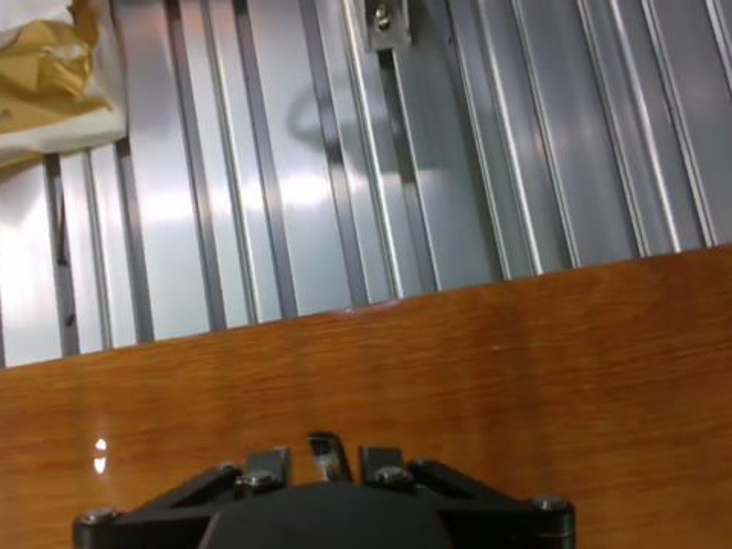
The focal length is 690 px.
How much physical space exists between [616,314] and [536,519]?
0.284 m

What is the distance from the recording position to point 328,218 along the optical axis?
391mm

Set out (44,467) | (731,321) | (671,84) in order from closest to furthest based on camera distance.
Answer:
(44,467)
(731,321)
(671,84)

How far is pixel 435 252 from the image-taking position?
15.43 inches

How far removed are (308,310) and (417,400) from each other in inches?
3.02

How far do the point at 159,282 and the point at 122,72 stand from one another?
0.406ft

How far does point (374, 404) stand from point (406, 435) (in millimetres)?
23

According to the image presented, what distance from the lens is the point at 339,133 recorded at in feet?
1.315

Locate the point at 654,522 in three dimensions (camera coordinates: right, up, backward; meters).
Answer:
(0.151, -0.129, -0.370)

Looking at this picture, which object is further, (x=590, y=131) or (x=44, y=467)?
(x=590, y=131)

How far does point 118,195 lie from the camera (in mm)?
387

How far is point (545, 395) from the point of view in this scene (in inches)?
14.91

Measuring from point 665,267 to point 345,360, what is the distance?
0.611ft

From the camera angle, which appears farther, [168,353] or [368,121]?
[368,121]

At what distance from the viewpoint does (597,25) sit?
42.2 centimetres

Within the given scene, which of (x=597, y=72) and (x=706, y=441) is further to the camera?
(x=597, y=72)

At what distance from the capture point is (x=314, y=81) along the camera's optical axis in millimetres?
406

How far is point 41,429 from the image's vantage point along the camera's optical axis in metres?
0.360

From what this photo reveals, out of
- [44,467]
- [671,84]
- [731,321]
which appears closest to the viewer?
[44,467]

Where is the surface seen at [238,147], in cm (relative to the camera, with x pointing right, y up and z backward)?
(-7.4, 7.4, -39.5)

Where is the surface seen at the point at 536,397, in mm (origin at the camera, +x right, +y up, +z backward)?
(92, -66, -378)

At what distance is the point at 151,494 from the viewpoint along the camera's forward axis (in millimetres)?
358

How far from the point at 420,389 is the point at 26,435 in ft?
0.690
